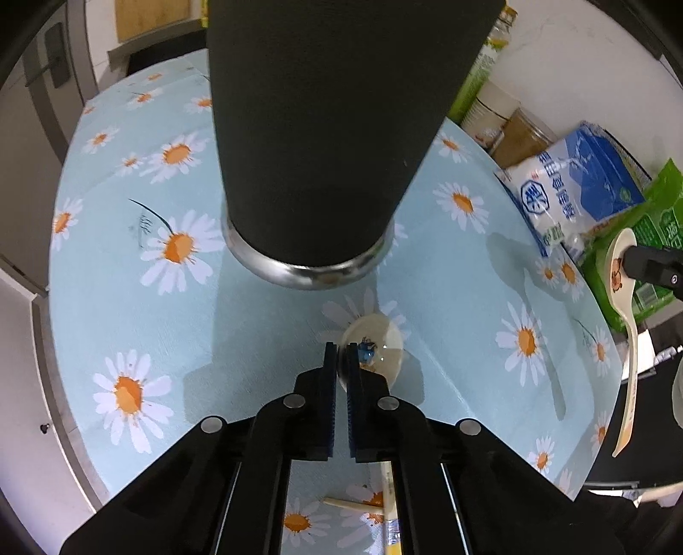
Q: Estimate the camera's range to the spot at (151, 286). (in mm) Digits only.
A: 133
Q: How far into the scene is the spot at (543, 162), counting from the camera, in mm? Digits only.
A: 200
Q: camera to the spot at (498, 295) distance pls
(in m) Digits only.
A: 0.182
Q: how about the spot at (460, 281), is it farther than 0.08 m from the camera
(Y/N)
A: Y
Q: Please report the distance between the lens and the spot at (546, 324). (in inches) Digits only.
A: 7.2
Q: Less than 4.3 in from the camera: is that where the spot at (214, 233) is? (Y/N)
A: N
